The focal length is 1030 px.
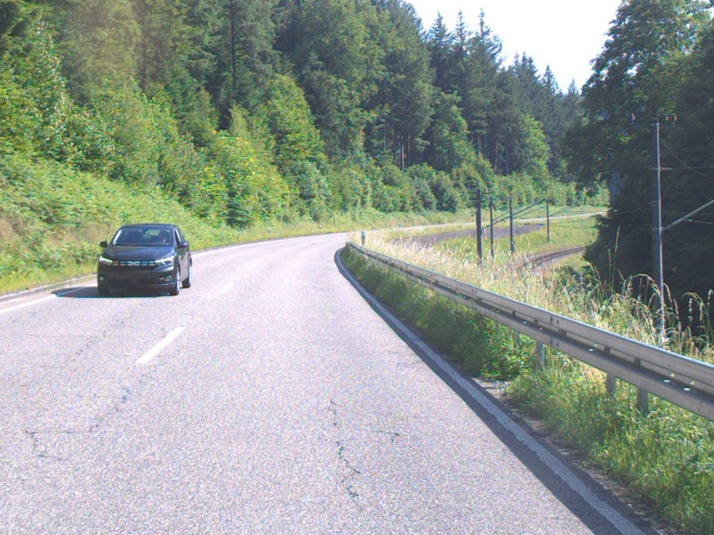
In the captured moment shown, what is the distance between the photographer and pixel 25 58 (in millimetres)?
30861

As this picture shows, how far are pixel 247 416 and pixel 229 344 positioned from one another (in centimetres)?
506

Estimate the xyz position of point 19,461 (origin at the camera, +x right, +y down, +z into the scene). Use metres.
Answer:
(-2.19, 1.21, 6.59)

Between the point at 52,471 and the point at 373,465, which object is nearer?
the point at 52,471

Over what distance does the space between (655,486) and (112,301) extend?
15.9 metres

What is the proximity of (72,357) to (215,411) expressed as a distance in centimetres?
397

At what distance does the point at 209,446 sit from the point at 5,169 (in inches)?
954

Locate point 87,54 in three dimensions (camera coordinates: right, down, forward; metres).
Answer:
(-16.70, -12.57, 62.26)

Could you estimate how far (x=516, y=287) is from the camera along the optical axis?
1183 cm

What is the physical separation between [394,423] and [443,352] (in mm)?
4758

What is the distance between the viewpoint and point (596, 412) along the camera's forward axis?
7.63 metres

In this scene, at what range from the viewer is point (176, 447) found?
23.8 ft

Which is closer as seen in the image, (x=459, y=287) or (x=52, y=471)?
(x=52, y=471)

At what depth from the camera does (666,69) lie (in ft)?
251

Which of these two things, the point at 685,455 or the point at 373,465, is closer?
the point at 685,455

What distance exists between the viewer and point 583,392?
26.3 ft

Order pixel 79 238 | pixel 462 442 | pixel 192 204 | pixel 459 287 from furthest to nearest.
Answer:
pixel 192 204
pixel 79 238
pixel 459 287
pixel 462 442

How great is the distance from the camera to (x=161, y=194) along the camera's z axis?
61847 millimetres

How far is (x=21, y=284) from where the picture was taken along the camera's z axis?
21104mm

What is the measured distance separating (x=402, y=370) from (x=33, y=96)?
28824 mm

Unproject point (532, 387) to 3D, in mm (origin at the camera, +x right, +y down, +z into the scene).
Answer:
(1535, 1007, 9225)

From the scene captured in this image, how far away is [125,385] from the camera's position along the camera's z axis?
31.9 feet

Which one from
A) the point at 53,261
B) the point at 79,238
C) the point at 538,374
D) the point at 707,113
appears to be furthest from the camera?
the point at 707,113
